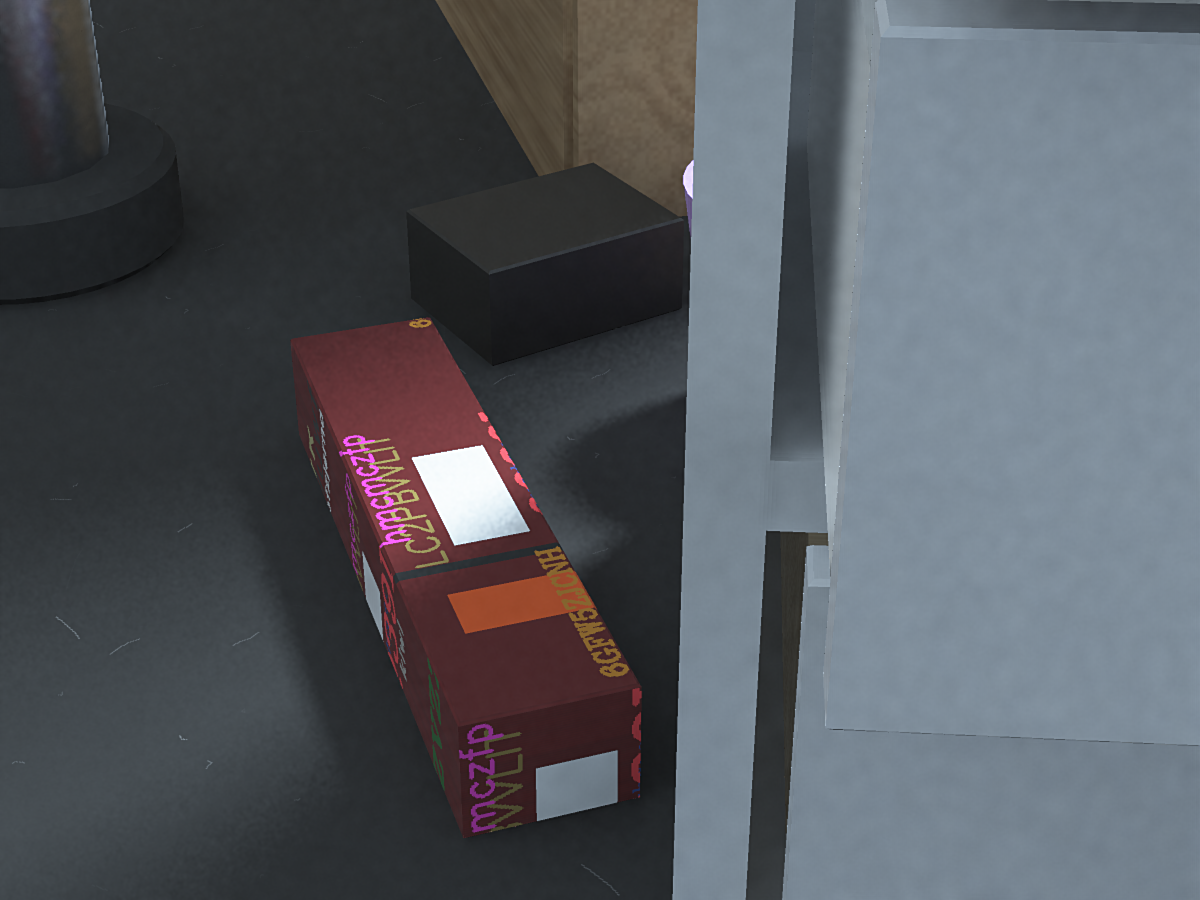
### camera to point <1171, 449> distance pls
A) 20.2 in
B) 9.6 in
B

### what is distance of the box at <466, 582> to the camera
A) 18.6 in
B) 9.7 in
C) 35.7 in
A

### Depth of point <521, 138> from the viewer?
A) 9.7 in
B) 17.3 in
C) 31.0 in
C

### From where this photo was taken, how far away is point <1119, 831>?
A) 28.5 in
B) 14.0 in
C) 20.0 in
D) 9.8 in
B

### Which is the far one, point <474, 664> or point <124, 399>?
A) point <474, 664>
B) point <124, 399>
B

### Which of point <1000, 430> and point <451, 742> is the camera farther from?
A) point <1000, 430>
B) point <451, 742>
B

